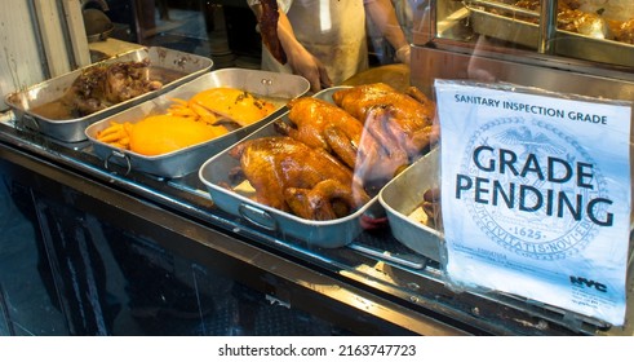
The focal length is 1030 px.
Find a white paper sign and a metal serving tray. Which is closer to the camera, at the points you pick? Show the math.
White paper sign: at (536, 194), depth: about 137.7 cm
Metal serving tray: at (186, 92), depth: about 211.6 cm
Comparison: 137.7 < 211.6
Closer: white paper sign
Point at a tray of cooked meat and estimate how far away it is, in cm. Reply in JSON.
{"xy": [323, 163], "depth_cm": 168.7}
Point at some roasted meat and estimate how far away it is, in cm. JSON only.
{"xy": [298, 179], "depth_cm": 166.9}
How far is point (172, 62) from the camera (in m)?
2.281
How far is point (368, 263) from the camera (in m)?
1.580
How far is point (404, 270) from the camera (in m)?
1.552
